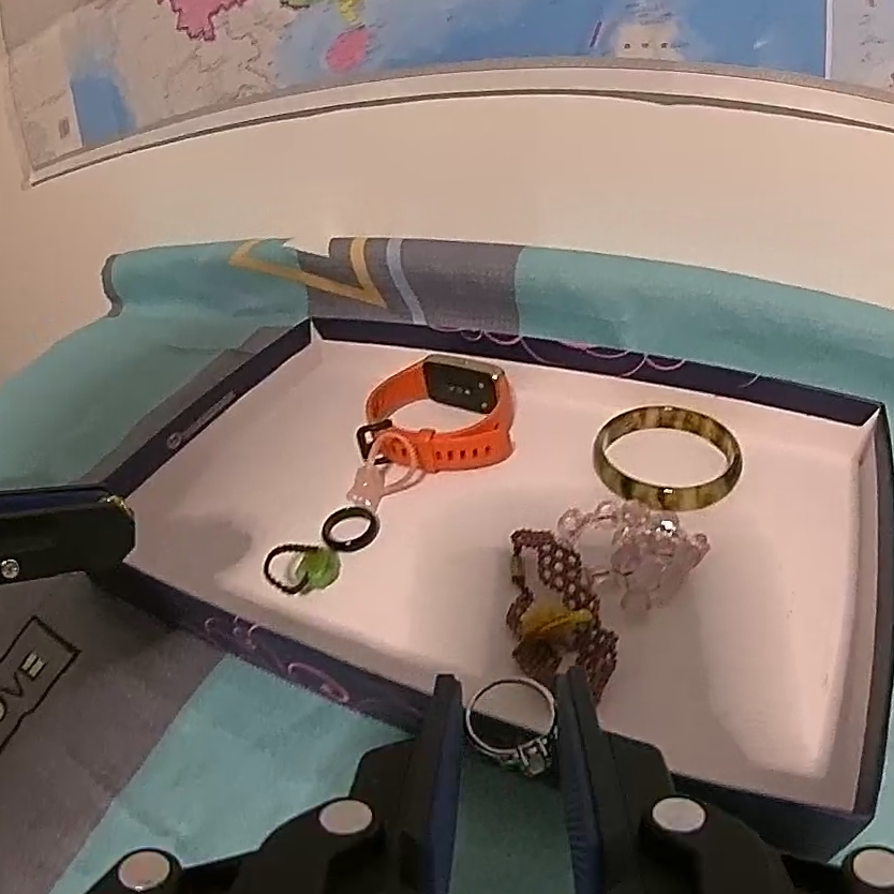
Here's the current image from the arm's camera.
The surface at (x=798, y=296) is 0.037 metres above the bed.
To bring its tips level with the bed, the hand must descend 0.054 metres.
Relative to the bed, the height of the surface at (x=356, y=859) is 0.095 metres.
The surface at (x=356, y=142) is 0.108 metres above the bed.
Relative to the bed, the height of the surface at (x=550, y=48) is 0.159 metres.
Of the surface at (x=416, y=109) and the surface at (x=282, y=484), the surface at (x=416, y=109) is higher.
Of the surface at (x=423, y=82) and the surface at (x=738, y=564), the surface at (x=738, y=564) is lower.
